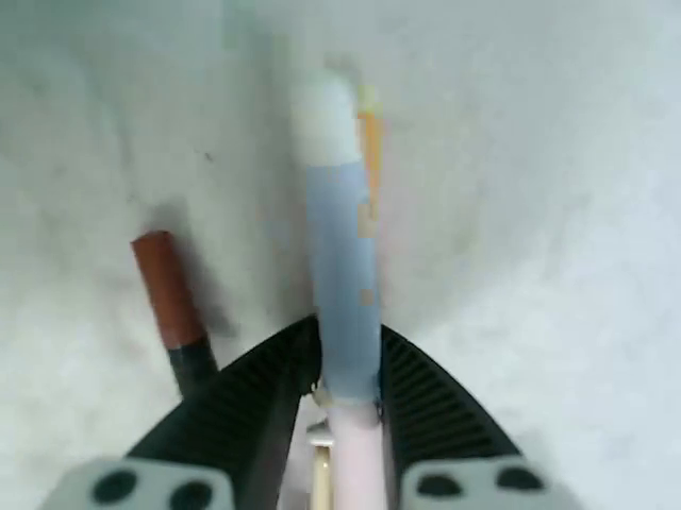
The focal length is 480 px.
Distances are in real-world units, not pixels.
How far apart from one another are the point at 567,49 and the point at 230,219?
8.6 cm

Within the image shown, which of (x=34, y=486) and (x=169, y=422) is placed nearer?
(x=169, y=422)

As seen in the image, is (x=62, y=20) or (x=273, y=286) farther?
(x=273, y=286)

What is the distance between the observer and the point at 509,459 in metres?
0.080

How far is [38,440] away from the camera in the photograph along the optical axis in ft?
0.453

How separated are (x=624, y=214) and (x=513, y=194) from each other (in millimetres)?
29

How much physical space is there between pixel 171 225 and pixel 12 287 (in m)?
0.043

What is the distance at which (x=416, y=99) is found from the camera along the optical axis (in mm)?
108

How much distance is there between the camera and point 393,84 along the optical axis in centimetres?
10.6

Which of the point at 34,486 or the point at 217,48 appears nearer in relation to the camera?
the point at 217,48

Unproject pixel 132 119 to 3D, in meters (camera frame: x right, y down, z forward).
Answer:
(-0.048, -0.030, 0.106)

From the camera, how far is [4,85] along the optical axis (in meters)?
0.100

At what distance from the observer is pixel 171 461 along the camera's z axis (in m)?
0.081

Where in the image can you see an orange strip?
[371, 145]

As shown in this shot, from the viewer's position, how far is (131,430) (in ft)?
0.459

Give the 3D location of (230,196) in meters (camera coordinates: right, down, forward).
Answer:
(-0.029, -0.014, 0.116)

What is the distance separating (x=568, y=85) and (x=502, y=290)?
52mm

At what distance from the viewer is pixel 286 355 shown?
0.111m
